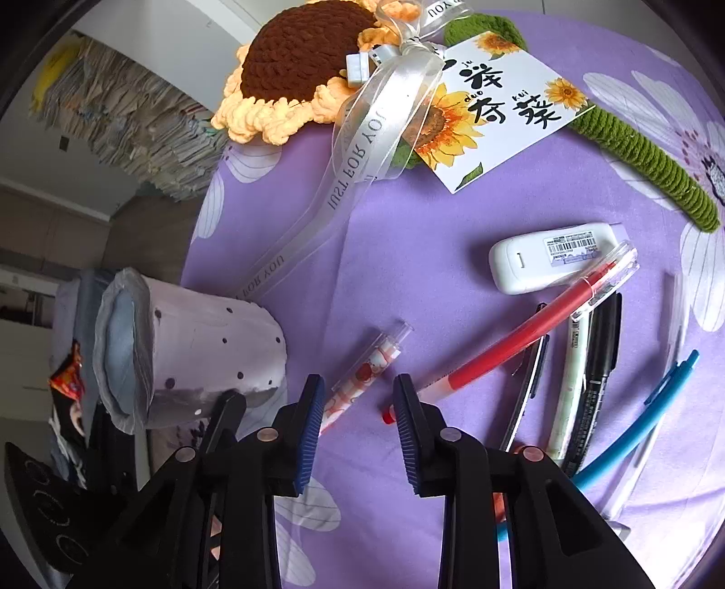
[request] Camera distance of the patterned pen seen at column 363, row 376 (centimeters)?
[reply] About 13.9 cm
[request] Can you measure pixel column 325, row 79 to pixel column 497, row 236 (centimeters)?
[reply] About 16.0 cm
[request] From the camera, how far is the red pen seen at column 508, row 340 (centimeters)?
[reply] About 10.5 cm
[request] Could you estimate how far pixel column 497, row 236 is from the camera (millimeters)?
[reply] About 125 mm
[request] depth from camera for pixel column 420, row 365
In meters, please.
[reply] About 0.133 m
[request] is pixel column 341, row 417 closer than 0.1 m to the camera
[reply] No
